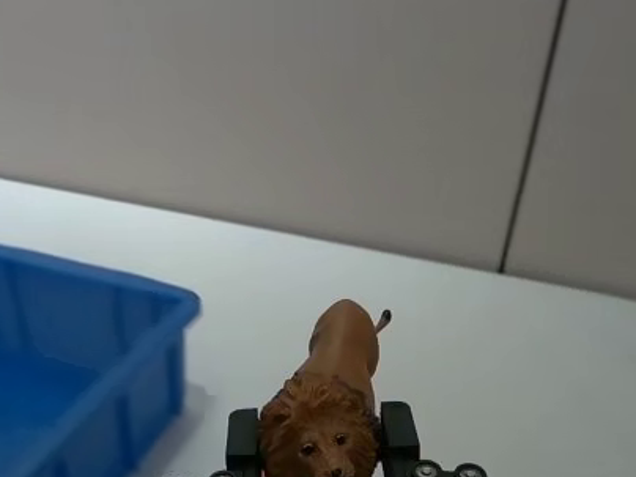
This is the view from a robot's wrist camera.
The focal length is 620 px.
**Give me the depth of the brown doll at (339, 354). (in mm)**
The brown doll at (339, 354) sits about 167 millimeters away.

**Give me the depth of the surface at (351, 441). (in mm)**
The surface at (351, 441) sits about 149 millimeters away.

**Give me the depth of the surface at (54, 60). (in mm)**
The surface at (54, 60) sits about 581 millimeters away.

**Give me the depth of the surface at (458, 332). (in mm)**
The surface at (458, 332) sits about 454 millimeters away.

